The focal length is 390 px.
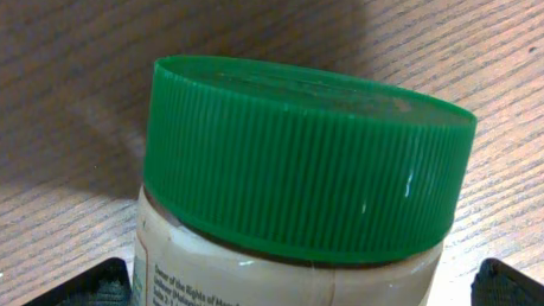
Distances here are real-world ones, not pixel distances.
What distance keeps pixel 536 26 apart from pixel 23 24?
0.15m

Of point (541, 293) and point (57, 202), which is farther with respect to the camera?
point (57, 202)

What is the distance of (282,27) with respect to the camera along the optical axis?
0.354 ft

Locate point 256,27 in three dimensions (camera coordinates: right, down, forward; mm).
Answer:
(-4, -35, 107)

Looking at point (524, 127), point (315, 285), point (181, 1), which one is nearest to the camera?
point (315, 285)

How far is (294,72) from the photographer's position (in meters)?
0.10

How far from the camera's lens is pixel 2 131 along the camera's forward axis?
0.11 metres

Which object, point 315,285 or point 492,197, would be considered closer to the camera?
point 315,285

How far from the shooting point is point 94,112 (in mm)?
111

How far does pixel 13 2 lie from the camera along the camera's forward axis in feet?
0.33

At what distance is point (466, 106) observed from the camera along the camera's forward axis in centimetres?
12.1

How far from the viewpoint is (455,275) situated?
14.3 cm

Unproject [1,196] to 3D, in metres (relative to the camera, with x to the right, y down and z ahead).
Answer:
(-0.077, 0.012, 0.116)

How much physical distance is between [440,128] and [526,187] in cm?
9.9

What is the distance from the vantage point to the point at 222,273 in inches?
2.45

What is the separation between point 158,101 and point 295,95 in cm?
2.4
